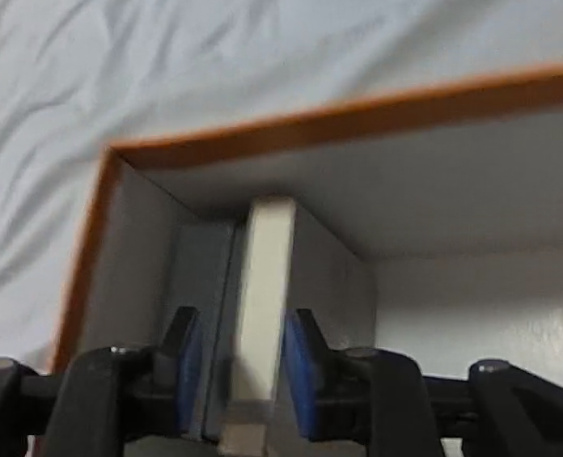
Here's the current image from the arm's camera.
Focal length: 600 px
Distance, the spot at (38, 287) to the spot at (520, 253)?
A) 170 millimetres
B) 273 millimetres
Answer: B) 273 millimetres
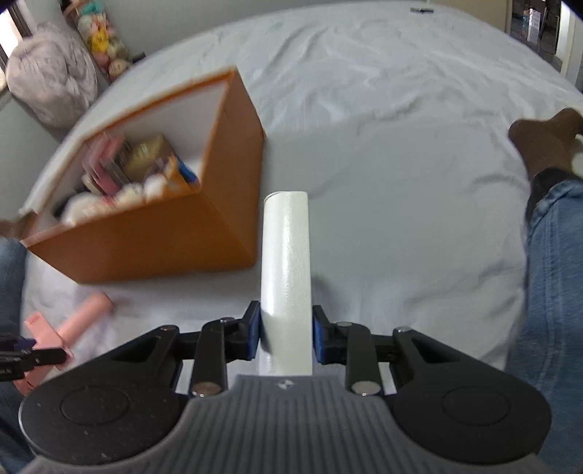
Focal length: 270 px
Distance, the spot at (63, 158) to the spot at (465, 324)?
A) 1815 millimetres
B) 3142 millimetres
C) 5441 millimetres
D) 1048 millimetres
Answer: D) 1048 millimetres
